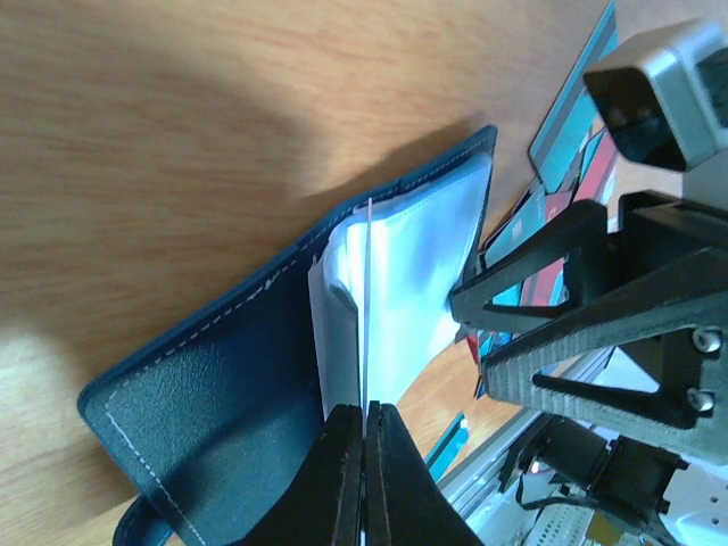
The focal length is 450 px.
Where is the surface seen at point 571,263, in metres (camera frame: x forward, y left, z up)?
(0.201, -0.096, 0.003)

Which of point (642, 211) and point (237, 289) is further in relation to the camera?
point (642, 211)

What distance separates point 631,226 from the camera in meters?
0.181

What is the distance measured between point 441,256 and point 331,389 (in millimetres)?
67

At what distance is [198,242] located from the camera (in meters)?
0.105

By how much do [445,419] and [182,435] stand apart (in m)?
0.200

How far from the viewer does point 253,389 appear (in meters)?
0.132

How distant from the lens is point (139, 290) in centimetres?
9.9

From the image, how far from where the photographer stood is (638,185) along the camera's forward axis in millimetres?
411

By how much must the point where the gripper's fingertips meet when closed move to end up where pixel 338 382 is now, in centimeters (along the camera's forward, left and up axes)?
(4.3, 0.7, -0.1)

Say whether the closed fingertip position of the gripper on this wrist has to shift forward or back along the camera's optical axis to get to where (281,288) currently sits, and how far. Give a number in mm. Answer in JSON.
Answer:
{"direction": "forward", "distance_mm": 31}

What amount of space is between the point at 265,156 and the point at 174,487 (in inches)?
3.68

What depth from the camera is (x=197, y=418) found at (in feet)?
0.395

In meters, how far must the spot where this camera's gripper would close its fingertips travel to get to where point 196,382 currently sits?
0.049

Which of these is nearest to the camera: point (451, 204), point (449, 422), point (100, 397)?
point (100, 397)

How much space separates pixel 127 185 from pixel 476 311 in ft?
0.501

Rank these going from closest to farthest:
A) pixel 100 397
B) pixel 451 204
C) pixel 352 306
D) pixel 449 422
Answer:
pixel 100 397, pixel 352 306, pixel 451 204, pixel 449 422

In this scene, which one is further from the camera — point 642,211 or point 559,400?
point 642,211

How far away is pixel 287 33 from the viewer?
0.100m

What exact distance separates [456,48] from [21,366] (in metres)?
0.147

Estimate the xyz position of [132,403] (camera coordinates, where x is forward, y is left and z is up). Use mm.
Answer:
(105, 54, -32)

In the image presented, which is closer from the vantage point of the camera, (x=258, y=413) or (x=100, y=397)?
(x=100, y=397)

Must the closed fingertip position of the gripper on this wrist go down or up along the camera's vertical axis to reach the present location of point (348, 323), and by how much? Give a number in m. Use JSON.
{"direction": "up", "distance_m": 0.018}

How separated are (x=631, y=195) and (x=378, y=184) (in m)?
0.131

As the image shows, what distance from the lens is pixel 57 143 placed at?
0.077 metres

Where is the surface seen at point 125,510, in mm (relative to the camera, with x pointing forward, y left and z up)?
(122, 65, -66)

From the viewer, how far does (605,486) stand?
454mm
